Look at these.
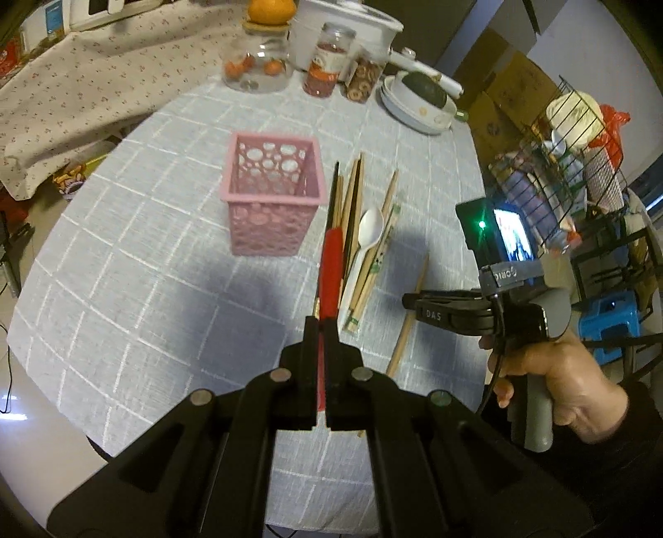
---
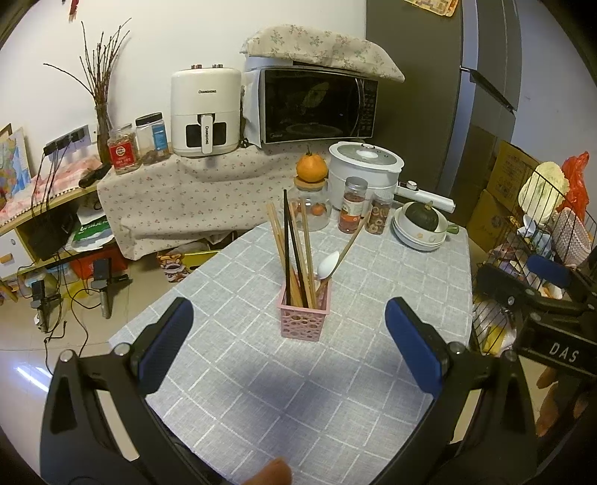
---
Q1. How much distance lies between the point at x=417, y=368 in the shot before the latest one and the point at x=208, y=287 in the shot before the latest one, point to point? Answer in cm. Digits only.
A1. 23.9

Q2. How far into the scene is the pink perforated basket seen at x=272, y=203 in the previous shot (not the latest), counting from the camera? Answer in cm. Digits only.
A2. 17.4

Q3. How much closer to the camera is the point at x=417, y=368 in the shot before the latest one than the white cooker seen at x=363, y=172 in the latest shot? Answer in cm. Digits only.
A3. 31.4

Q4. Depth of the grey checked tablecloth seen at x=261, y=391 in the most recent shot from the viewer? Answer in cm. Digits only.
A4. 29.8

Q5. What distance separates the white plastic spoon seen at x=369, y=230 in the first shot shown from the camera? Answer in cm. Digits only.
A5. 29.9

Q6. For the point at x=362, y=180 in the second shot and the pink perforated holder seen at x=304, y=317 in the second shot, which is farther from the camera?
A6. point at x=362, y=180 in the second shot

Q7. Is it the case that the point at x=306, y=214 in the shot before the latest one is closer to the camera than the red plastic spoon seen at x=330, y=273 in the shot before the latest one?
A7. No.

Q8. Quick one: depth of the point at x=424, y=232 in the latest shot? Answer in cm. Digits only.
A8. 51.8

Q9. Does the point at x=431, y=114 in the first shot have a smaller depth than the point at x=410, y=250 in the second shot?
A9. Yes.

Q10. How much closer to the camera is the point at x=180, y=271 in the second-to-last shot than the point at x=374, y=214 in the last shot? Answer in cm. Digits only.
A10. 36.3

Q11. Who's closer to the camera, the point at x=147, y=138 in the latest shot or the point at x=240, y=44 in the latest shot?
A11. point at x=147, y=138 in the latest shot

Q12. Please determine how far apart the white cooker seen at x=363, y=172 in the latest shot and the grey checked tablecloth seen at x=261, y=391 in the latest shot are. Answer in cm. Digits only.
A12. 54.9

